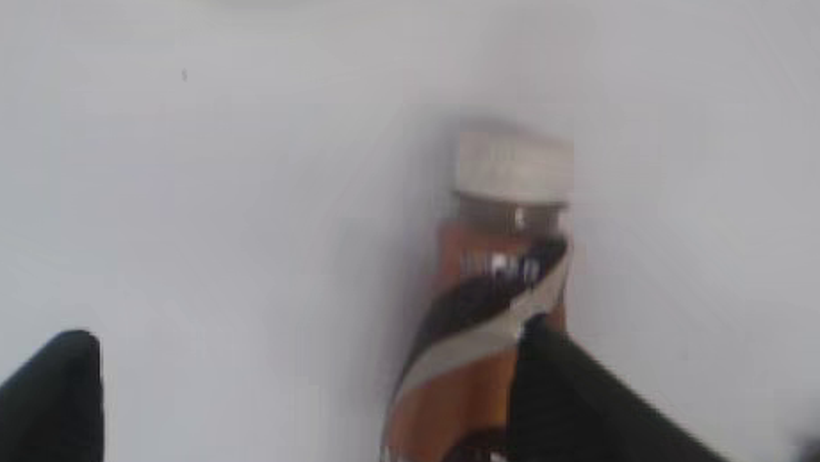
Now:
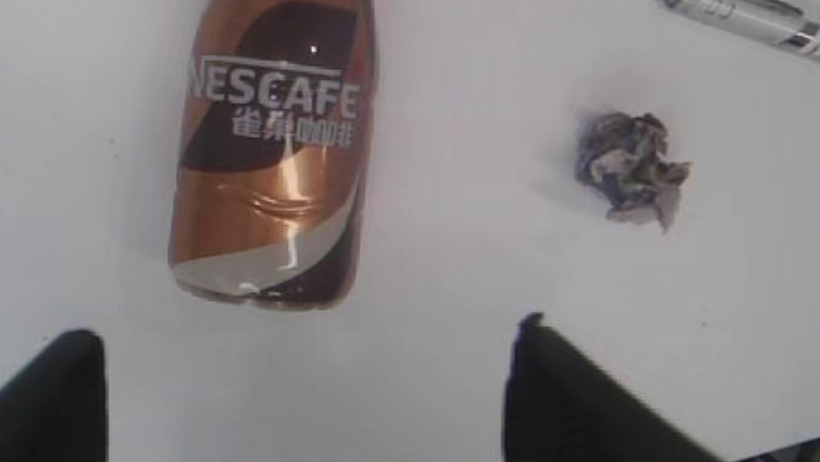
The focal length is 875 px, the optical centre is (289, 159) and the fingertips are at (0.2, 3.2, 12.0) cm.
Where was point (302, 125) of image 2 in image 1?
out of view
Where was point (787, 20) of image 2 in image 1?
out of view
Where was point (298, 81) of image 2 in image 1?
out of view
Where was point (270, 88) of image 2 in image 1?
out of view
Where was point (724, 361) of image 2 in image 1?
out of view
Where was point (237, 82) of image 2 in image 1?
out of view
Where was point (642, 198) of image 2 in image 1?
out of view
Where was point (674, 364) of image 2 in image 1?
out of view
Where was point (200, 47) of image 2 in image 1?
[392, 440]
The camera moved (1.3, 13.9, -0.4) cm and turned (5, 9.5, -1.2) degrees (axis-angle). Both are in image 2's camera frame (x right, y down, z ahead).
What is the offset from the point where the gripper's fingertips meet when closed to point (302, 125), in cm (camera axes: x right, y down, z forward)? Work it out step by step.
Same point in image 1: out of view, so can't triangulate
Depth ~ 24.1 cm
Right of the camera = (x - centre x) * depth / focal length = (302 - 289) * 24.1 / 875 = 0.4 cm
Down from the camera = (y - centre y) * depth / focal length = (125 - 159) * 24.1 / 875 = -0.9 cm
From the fingertips = (right, down, depth) - fingertips = (0.4, -0.9, 24.1) - (0.2, 3.2, 12.0) = (0.2, -4.1, 12.1) cm
Would closing now pinch that exact spot? no
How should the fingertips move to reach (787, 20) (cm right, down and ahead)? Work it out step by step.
Same point in image 1: out of view, so can't triangulate
Depth ~ 30.6 cm
Right of the camera ~ 17.2 cm
Down from the camera ~ -4.8 cm
From the fingertips = (right, down, depth) - fingertips = (17.2, -4.8, 30.6) - (0.2, 3.2, 12.0) = (17.0, -8.0, 18.6) cm
Would closing now pinch that exact spot? no
